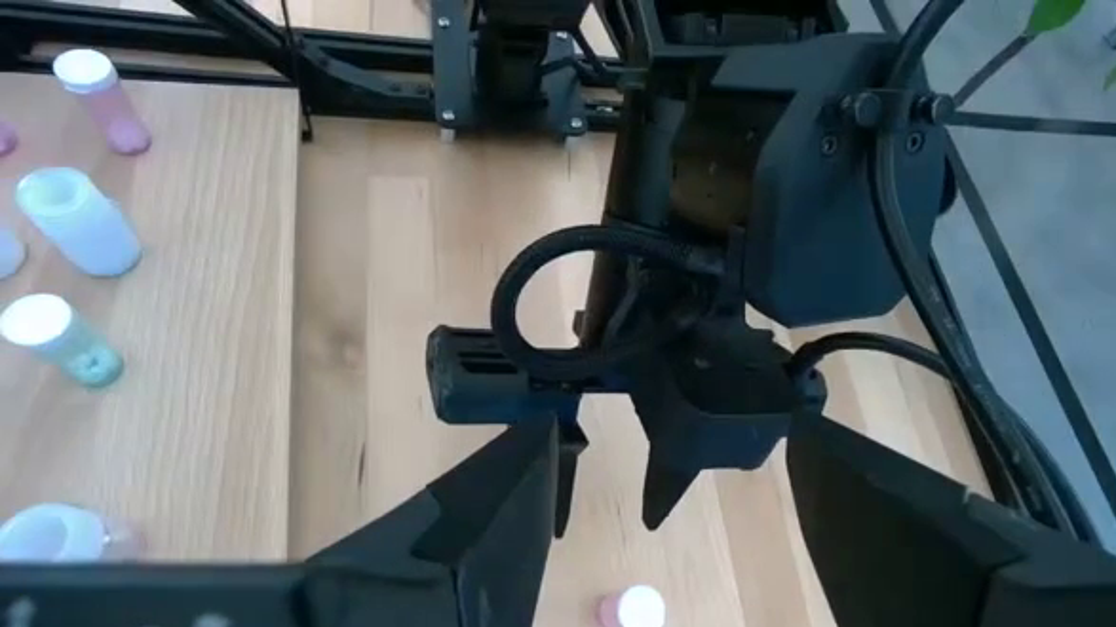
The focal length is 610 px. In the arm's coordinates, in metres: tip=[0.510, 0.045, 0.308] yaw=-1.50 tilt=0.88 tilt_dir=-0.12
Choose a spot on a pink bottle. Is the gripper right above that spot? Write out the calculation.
Pink bottle: at (86, 73)
Going straight down, the gripper lands at: (524, 595)
Offset right in the image ≈ -0.276 m
Offset up in the image ≈ 0.259 m
Image right, in the arm's axes = (cos(yaw), sin(yaw)) = (cos(-1.50), sin(-1.50)) = (0.071, -0.997)
Image up, in the arm's axes = (-sin(yaw), cos(yaw)) = (0.997, 0.071)
Move = offset right · image right + offset up · image up = -0.276 · (0.071, -0.997) + 0.259 · (0.997, 0.071) = (0.239, 0.294) m
Goal = tip + move = (0.510, 0.045) + (0.239, 0.294) = (0.749, 0.339) m
Distance to move = √(0.239² + 0.294²) = 0.379 m
Lined up (within 0.02 m)? 0.379 ≥ 0.02, so no
